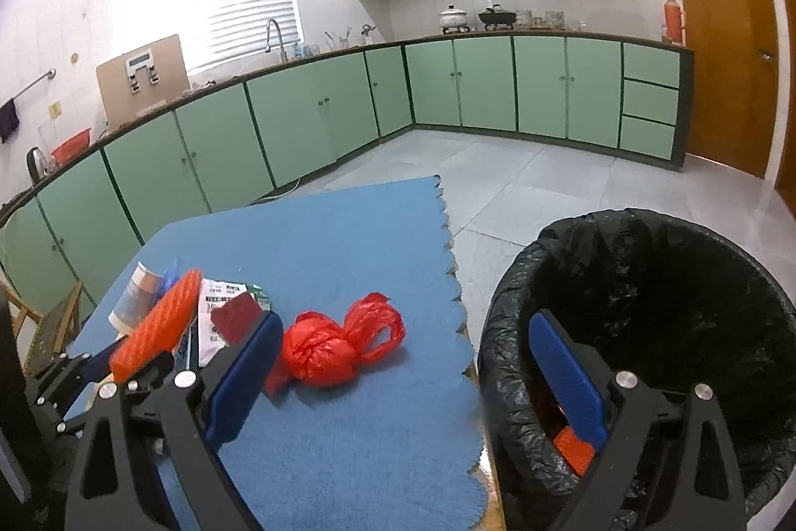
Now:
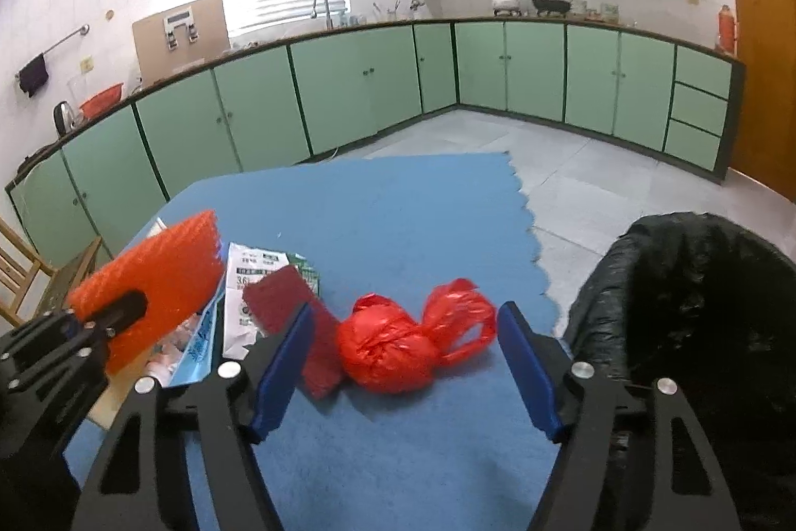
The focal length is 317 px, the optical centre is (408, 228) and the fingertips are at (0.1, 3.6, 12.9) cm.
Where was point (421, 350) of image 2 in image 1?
[341, 350]
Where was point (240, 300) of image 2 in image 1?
[210, 322]
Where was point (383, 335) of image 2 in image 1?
[311, 340]
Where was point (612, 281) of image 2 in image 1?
[512, 284]
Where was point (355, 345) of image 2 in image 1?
[291, 349]
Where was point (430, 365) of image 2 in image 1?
[351, 362]
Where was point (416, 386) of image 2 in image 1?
[342, 380]
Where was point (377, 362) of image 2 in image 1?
[308, 360]
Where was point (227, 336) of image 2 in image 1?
[201, 351]
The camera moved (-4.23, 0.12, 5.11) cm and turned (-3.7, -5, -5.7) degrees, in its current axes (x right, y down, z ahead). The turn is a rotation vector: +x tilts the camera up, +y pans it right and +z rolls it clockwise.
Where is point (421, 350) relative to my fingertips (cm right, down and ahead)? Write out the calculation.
Same point in image 1: (341, 350)
Lens distortion: too large to triangulate
Estimated depth ≈ 16.5 cm
Right of the camera ≈ 0.7 cm
Down from the camera ≈ 6.7 cm
Offset = (right, down, depth) - fingertips = (0.7, 6.7, 16.5) - (0.1, 3.6, 12.9) = (0.6, 3.1, 3.6) cm
Would closing now pinch that exact spot? no
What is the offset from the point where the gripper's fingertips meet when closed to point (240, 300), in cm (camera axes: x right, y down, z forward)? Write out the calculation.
Same point in image 1: (210, 322)
Lens distortion: too large to triangulate
Estimated depth ≈ 18.7 cm
Right of the camera ≈ -11.2 cm
Down from the camera ≈ 4.9 cm
Offset = (right, down, depth) - fingertips = (-11.2, 4.9, 18.7) - (0.1, 3.6, 12.9) = (-11.3, 1.3, 5.8) cm
Would closing now pinch that exact spot? no
